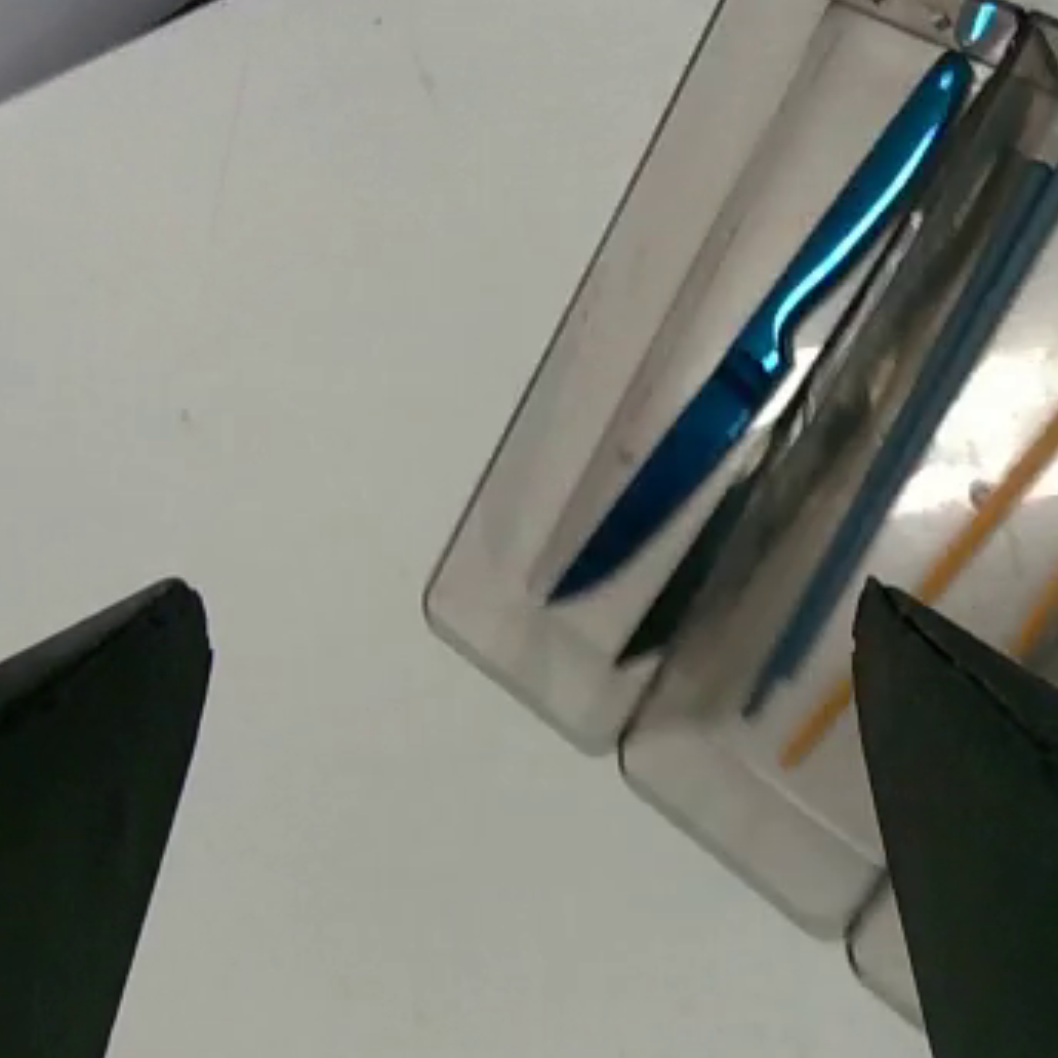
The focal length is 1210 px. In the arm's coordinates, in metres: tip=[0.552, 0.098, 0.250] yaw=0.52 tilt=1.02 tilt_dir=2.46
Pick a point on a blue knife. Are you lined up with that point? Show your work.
Blue knife: at (896, 167)
Going straight down, the gripper lands at: (970, 558)
Error right in the image ≈ -0.019 m
Error up in the image ≈ 0.117 m
Image right, in the arm's axes = (cos(yaw), sin(yaw)) = (cos(0.52), sin(0.52)) = (0.868, 0.497)
Image up, in the arm's axes = (-sin(yaw), cos(yaw)) = (-0.497, 0.868)
Move = error right × image right + error up × image up = -0.019 × (0.868, 0.497) + 0.117 × (-0.497, 0.868) = (-0.075, 0.092) m
Target = tip + move = (0.552, 0.098) + (-0.075, 0.092) = (0.477, 0.190) m
Length of the move = √((-0.075)² + 0.092²) = 0.119 m
Lined up (within 0.02 m)? 0.119 ≥ 0.02, so no
